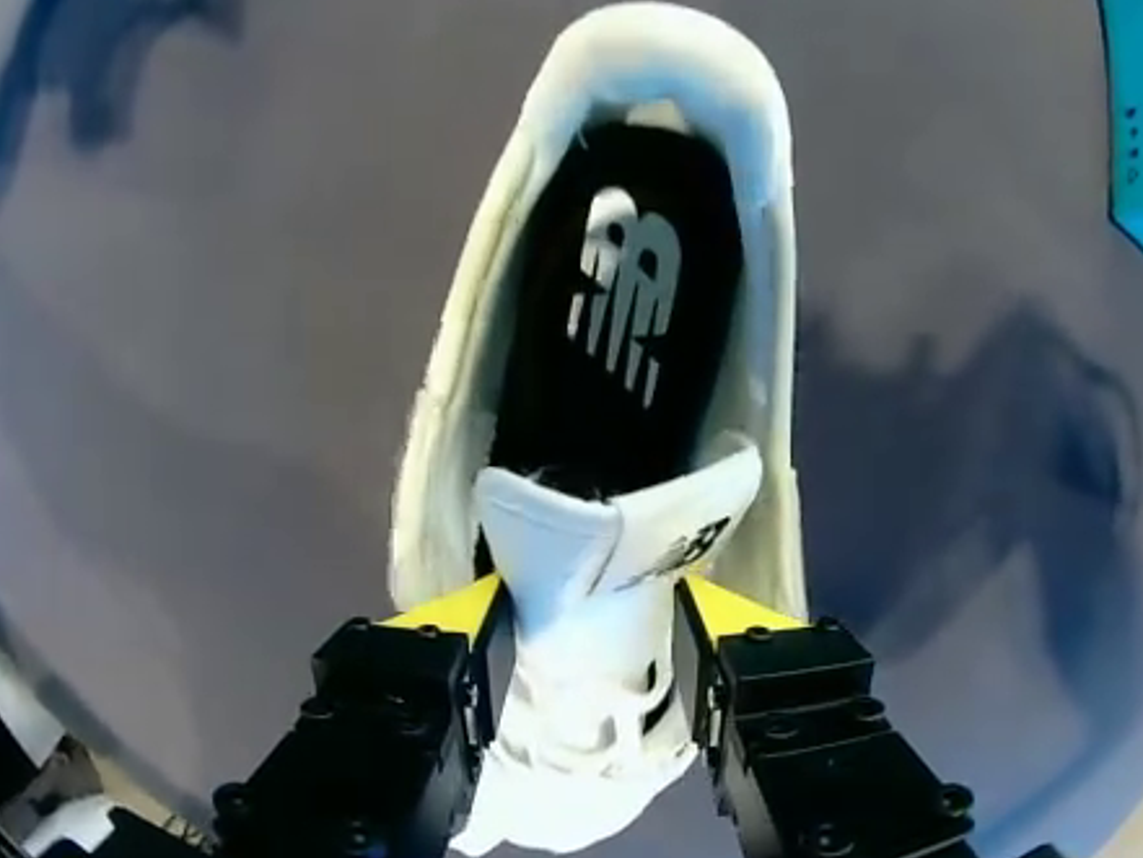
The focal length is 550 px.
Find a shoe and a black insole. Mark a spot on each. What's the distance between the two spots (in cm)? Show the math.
Shoe: at (615, 343), depth ≈ 15.5 cm
Black insole: at (631, 247), depth ≈ 15.0 cm
Gap across the image ≈ 2.7 cm
Depth gap = 15.5 − 15.0 = 0.5 cm
Total distance = √(gap across the image² + depth gap²) = √(2.7² + 0.5²) = 2.7 cm
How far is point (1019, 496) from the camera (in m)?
0.20
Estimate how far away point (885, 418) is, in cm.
19.9
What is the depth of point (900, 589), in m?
0.21
